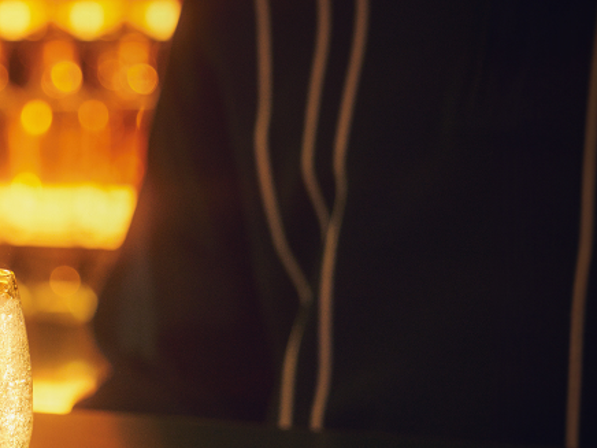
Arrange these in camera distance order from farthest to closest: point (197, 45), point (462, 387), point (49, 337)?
point (49, 337) → point (197, 45) → point (462, 387)

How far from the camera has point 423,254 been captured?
112cm

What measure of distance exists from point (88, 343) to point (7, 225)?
0.34 metres

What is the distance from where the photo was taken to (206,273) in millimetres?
1217

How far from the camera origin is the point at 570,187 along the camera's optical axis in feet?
3.59

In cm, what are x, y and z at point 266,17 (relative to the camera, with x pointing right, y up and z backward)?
(-3, 20, -124)

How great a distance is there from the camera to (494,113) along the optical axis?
44.2 inches

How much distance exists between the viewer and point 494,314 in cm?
109

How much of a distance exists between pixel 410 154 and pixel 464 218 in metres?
0.08

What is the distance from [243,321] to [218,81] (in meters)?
0.24

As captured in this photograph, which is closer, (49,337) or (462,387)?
(462,387)

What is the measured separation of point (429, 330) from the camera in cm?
110

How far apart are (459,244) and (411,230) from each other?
5 centimetres

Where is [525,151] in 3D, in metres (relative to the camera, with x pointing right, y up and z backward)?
(0.20, 0.06, -1.11)

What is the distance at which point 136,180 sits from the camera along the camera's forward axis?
2.85 metres

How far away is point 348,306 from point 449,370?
117 mm

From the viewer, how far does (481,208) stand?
1112 millimetres

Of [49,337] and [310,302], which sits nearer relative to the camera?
[310,302]

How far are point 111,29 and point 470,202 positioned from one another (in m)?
1.90

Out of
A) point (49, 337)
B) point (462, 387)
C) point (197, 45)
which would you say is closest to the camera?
point (462, 387)

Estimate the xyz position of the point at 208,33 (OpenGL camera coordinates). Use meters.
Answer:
(-0.09, 0.19, -1.26)

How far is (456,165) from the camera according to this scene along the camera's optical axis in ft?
3.69
